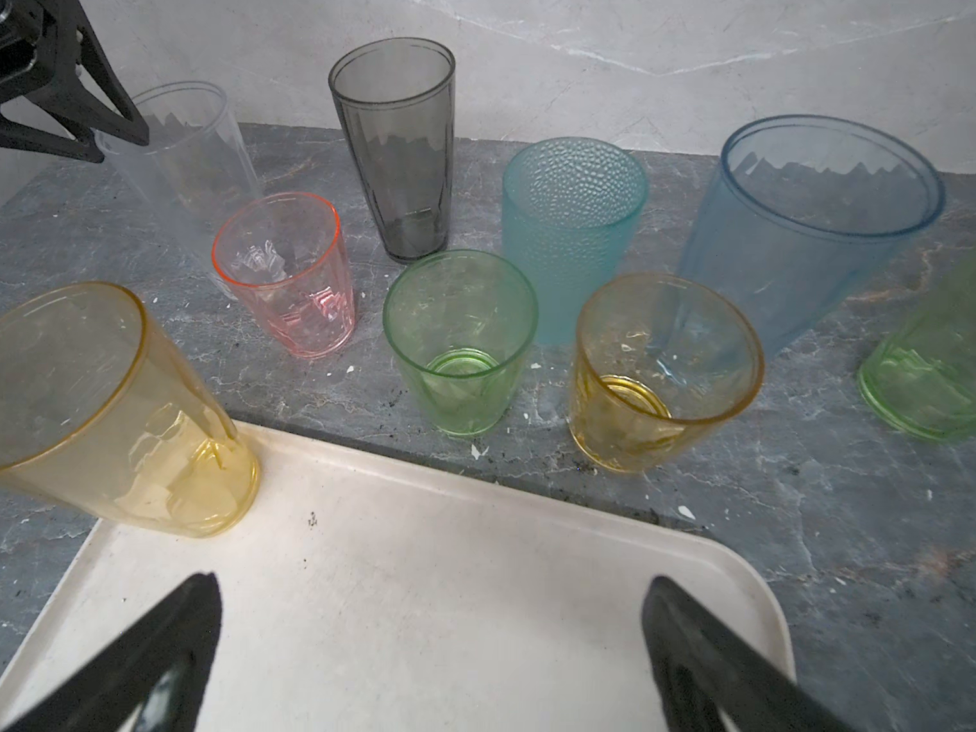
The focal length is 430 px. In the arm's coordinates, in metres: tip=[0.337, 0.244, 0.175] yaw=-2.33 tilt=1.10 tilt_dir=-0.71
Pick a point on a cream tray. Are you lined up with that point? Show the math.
Cream tray: at (442, 596)
Going straight down, the gripper lands at: (464, 651)
Gap right in the picture ~ -0.012 m
Gap up in the picture ~ 0.024 m
Picture right, in the arm's axes = (cos(yaw), sin(yaw)) = (cos(-2.33), sin(-2.33)) = (-0.688, -0.725)
Picture up, in the arm's axes = (-sin(yaw), cos(yaw)) = (0.725, -0.688)
Move = gap right * picture right + gap up * picture up = -0.012 * (-0.688, -0.725) + 0.024 * (0.725, -0.688) = (0.026, -0.008) m
New position = tip + move = (0.337, 0.244) + (0.026, -0.008) = (0.363, 0.236) m
Distance to move = sqrt(0.026**2 + (-0.008)**2) = 0.027 m
Lined up (within 0.02 m)? 0.027 >= 0.02, so no
